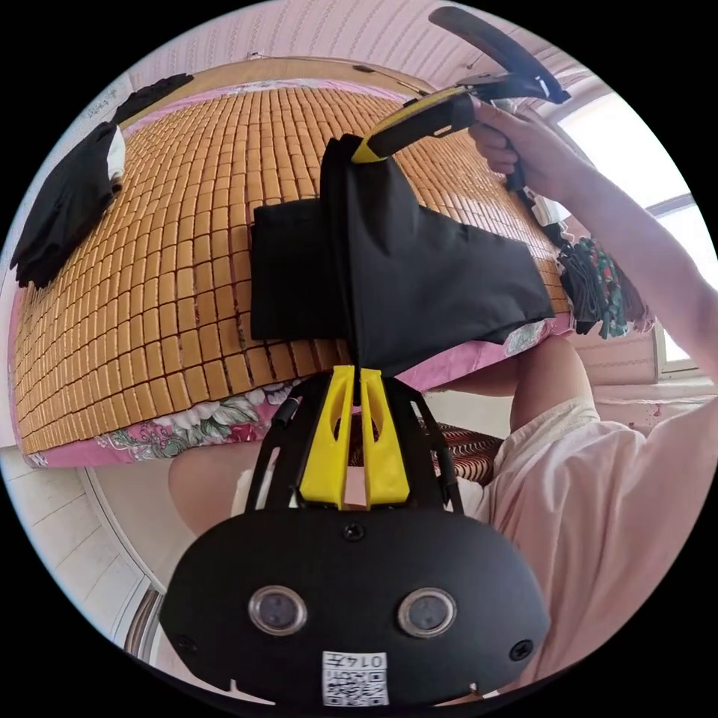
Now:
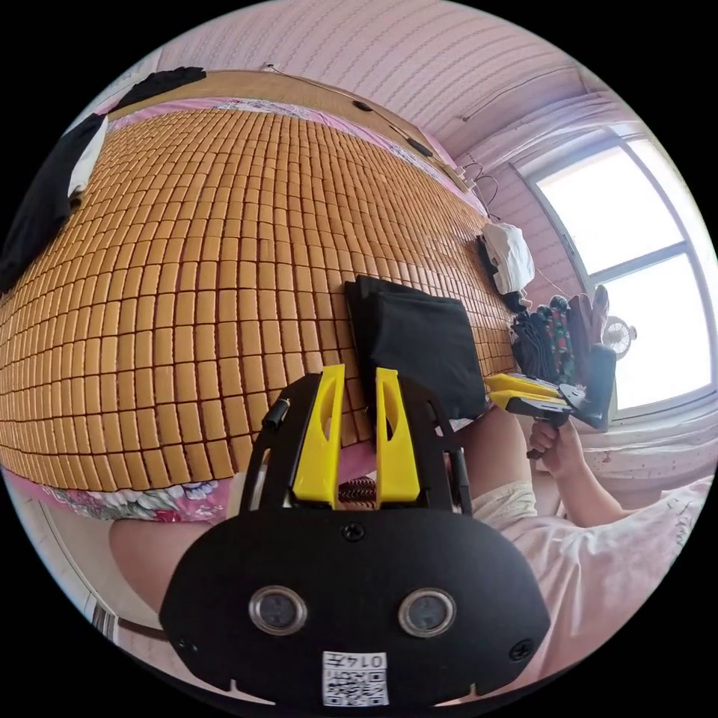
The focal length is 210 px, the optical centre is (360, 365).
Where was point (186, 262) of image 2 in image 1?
[251, 201]
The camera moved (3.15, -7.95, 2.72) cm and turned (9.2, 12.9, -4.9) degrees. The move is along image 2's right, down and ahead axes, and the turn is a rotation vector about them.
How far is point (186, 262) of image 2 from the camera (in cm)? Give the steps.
Same point in image 1: (251, 201)
Lens distortion: too large to triangulate
Depth by eye ≈ 18.2 cm
